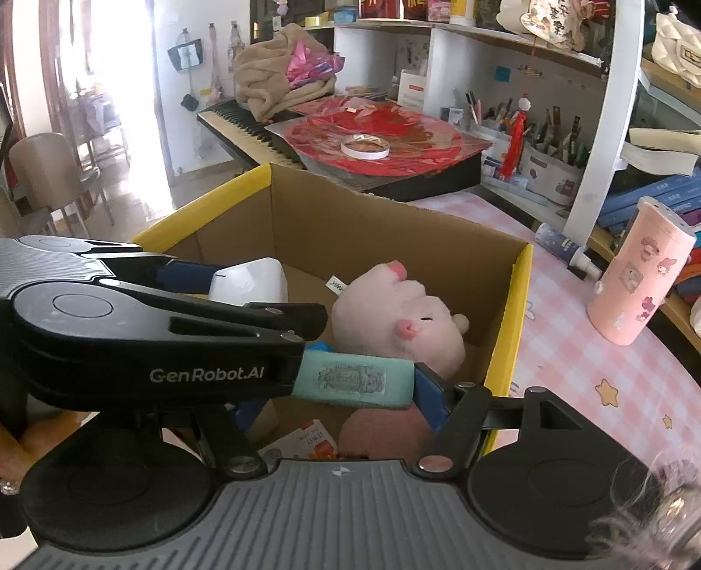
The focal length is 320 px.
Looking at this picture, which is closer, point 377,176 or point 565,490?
point 565,490

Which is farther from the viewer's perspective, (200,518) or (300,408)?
(300,408)

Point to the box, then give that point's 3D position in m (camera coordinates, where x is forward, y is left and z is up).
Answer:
[393,229], at (0.255, -0.044, 0.049)

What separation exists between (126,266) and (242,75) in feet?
3.274

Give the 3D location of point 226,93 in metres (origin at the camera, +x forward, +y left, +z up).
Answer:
(1.981, 0.813, 1.444)

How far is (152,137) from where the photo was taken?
79.56 inches

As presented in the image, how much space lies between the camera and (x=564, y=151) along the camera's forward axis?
19.20 inches

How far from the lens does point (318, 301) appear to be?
0.316 m

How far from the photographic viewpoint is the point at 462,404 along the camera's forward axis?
83 mm

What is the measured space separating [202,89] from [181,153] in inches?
20.62

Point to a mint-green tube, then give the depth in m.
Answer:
(355, 380), 0.125 m

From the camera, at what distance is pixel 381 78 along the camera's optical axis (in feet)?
2.992

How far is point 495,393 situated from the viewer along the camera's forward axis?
12.6 cm

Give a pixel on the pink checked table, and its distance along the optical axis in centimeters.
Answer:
(591, 373), 25.8 centimeters

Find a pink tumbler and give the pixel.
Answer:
(635, 289)

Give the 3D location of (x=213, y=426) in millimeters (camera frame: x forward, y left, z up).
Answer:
(71, 30, -33)

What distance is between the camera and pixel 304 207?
0.292 m

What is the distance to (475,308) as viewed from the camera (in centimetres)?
24.6

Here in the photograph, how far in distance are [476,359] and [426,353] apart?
0.304ft

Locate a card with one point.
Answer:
[307,442]

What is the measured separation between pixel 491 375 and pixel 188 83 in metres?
2.506

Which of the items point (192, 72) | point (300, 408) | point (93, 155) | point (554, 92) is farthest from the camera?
point (93, 155)
